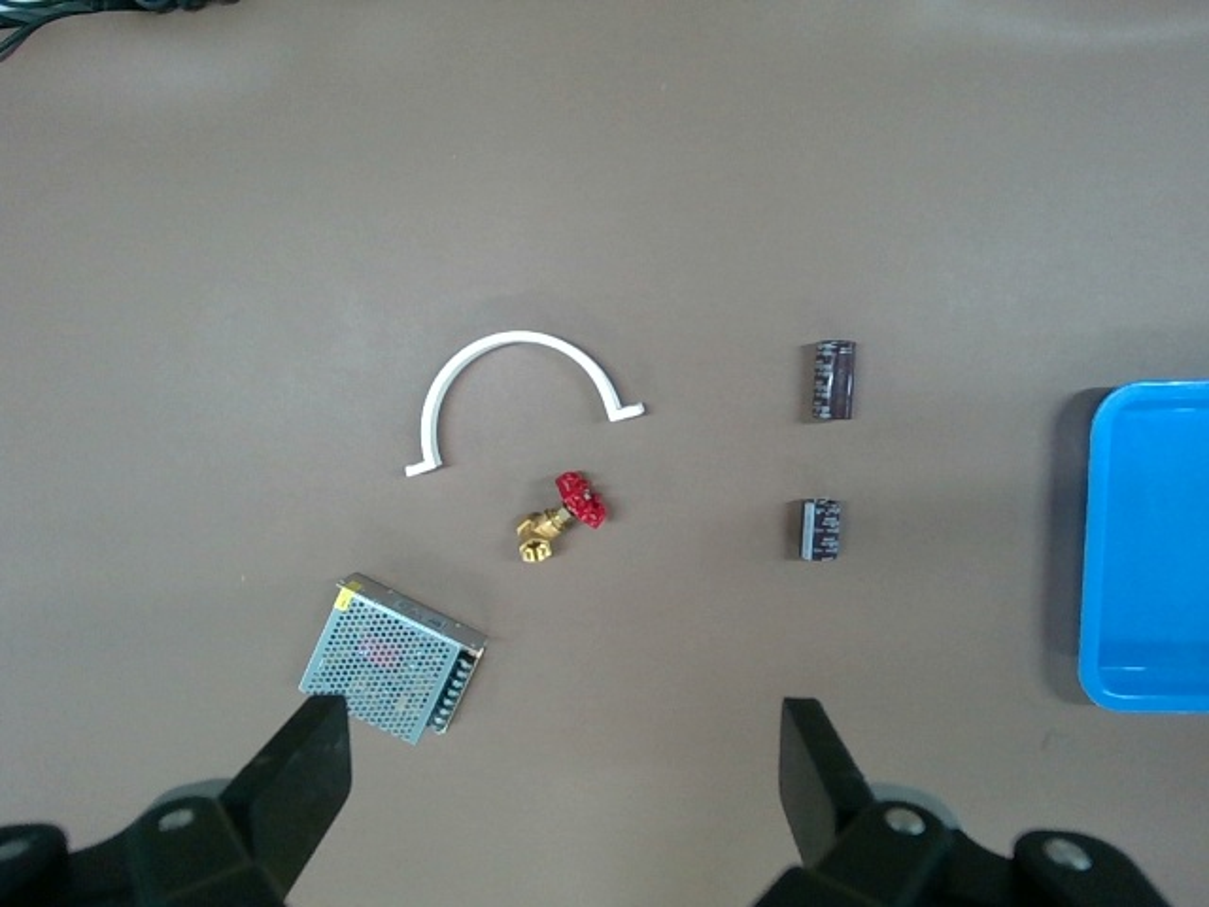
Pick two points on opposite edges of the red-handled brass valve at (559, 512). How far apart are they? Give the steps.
True size ≈ 7.2 cm
Opposite edges: (520, 537), (594, 491)
Size in the image = √((594 - 520)² + (537 - 491)²) = 87 px
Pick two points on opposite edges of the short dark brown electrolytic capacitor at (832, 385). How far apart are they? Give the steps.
True size ≈ 6.1 cm
Opposite edges: (831, 421), (835, 341)
Size in the image = √((835 - 831)² + (421 - 341)²) = 80 px
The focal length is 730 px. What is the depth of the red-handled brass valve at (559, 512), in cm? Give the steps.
Distance = focal length × true size / size in the image = 730 × 7.2 / 87 = 60.4 cm
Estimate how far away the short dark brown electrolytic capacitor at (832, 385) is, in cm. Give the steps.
Distance = focal length × true size / size in the image = 730 × 6.1 / 80 = 55.7 cm
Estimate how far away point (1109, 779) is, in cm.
62.0
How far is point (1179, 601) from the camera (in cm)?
59.9
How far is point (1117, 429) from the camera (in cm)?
58.8
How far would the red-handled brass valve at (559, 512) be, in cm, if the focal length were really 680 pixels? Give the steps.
Distance = focal length × true size / size in the image = 680 × 7.2 / 87 = 56.3 cm
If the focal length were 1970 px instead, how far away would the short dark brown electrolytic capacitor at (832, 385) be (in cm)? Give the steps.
Distance = focal length × true size / size in the image = 1970 × 6.1 / 80 = 150.2 cm
